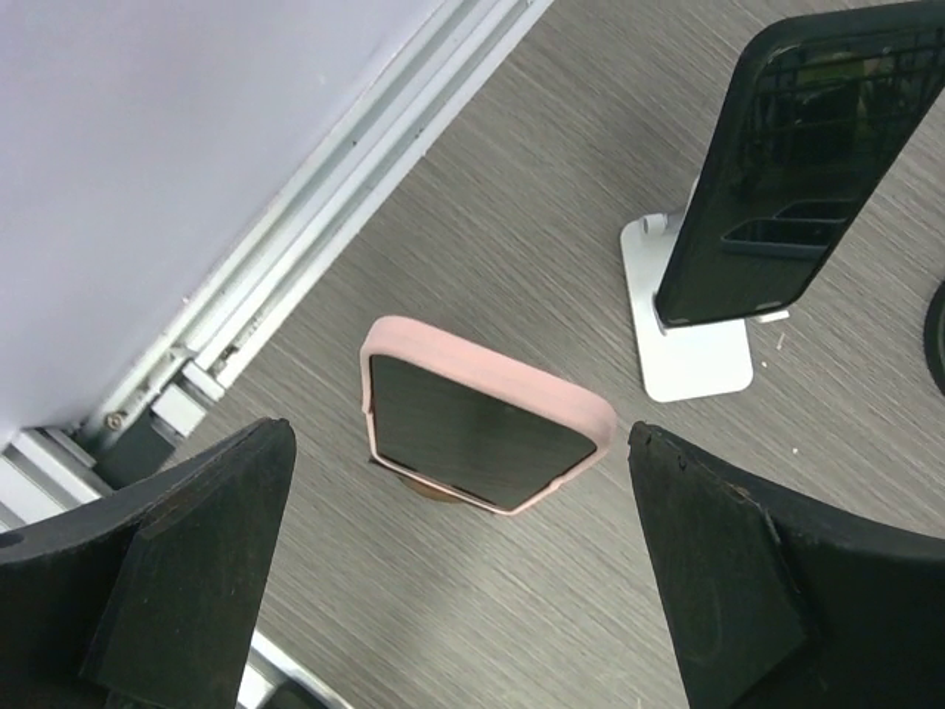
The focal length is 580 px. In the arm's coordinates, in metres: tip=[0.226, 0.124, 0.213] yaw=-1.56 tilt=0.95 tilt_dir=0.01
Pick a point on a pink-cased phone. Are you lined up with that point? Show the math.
Pink-cased phone: at (408, 340)
Going straight down, the gripper lands at: (460, 423)
Error right in the picture ≈ -0.014 m
Error up in the picture ≈ 0.022 m
Picture right, in the arm's axes = (cos(yaw), sin(yaw)) = (cos(-1.56), sin(-1.56)) = (0.011, -1.000)
Picture up, in the arm's axes = (-sin(yaw), cos(yaw)) = (1.000, 0.011)
Move = error right × picture right + error up × picture up = -0.014 × (0.011, -1.000) + 0.022 × (1.000, 0.011) = (0.022, 0.014) m
Goal = tip + move = (0.226, 0.124) + (0.022, 0.014) = (0.248, 0.138) m
Distance to move = √(0.022² + 0.014²) = 0.026 m
Lined up (within 0.02 m)? 0.026 ≥ 0.02, so no
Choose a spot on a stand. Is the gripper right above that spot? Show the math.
Stand: at (700, 361)
Going straight down, the gripper lands at: (460, 423)
Error right in the picture ≈ 0.143 m
Error up in the picture ≈ 0.029 m
Picture right, in the arm's axes = (cos(yaw), sin(yaw)) = (cos(-1.56), sin(-1.56)) = (0.011, -1.000)
Picture up, in the arm's axes = (-sin(yaw), cos(yaw)) = (1.000, 0.011)
Move = error right × picture right + error up × picture up = 0.143 × (0.011, -1.000) + 0.029 × (1.000, 0.011) = (0.031, -0.143) m
Goal = tip + move = (0.226, 0.124) + (0.031, -0.143) = (0.257, -0.019) m
Distance to move = √(0.031² + (-0.143)²) = 0.146 m
Lined up (within 0.02 m)? 0.146 ≥ 0.02, so no
